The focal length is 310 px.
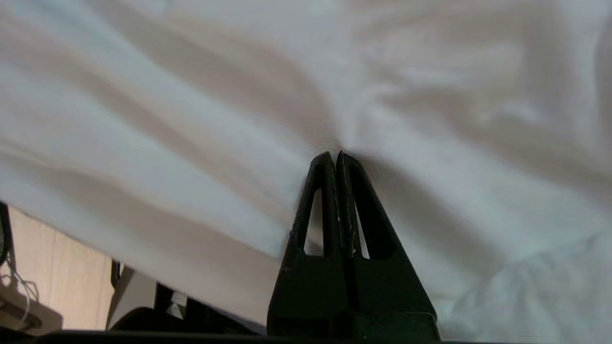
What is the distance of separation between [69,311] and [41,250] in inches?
9.53

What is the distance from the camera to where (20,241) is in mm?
1110

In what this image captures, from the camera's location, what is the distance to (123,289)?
2.104 feet

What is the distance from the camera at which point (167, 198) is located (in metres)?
0.131

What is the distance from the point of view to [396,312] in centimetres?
6.9

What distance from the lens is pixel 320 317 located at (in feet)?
0.227

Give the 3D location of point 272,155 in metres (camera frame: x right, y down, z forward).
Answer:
(-0.014, -0.007, 0.119)

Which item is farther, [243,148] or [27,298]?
[27,298]

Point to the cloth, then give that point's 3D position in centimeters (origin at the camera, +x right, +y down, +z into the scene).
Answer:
(191, 96), at (-4.7, -3.1, 12.3)

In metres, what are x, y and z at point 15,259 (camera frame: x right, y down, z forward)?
(-1.084, 0.319, 1.128)

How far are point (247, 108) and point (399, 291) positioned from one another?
0.277ft

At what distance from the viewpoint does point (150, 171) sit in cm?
13.0

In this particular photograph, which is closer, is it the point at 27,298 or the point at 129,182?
the point at 129,182

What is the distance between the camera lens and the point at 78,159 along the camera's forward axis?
0.442 feet

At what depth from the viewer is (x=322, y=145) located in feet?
0.383

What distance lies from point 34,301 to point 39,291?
3.6 cm

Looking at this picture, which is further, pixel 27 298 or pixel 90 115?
pixel 27 298

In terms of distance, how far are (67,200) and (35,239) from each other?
4.283 ft
